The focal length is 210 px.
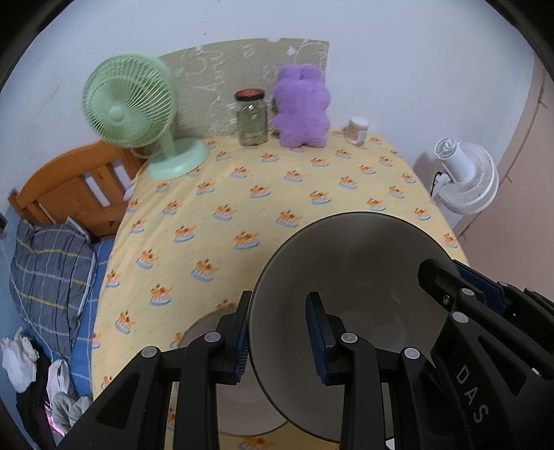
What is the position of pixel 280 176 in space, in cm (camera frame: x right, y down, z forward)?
(0.2, -13.7, 43.5)

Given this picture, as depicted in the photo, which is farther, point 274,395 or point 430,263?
point 430,263

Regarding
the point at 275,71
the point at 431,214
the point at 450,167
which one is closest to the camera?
the point at 431,214

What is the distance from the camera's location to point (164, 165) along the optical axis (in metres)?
0.444

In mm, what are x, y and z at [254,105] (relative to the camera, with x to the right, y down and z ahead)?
(-57, -314, 416)

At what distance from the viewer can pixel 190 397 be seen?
1.79 inches

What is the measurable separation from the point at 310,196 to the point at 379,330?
0.311 meters

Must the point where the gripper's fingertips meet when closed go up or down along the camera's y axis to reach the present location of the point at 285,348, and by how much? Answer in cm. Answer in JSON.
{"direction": "down", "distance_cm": 2.4}

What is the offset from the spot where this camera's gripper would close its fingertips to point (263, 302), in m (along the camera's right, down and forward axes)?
(-0.007, -0.005, -0.030)

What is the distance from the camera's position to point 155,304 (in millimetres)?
277

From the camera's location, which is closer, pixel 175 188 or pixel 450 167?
pixel 175 188

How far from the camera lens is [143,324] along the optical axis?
0.257 metres

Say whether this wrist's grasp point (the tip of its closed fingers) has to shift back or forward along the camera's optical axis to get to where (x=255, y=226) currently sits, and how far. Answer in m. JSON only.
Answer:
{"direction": "forward", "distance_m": 0.229}

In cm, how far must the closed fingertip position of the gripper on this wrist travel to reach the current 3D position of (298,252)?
3.5

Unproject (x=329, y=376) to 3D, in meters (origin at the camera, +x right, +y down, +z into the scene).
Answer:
(0.018, 0.049, 0.064)

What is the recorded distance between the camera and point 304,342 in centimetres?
12.3

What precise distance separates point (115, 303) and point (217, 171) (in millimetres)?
345

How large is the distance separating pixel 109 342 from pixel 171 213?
26.9cm

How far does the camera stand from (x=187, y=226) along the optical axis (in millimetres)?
361

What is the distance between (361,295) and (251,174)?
0.373 meters

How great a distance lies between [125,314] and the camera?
262mm

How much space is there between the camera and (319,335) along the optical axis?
0.263ft

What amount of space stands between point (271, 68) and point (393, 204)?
0.445 meters

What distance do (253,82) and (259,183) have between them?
0.296 m

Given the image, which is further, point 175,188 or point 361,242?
point 175,188

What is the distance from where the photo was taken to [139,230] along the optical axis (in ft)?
1.158

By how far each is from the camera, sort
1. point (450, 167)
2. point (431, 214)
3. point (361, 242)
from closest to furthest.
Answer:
point (361, 242) < point (431, 214) < point (450, 167)
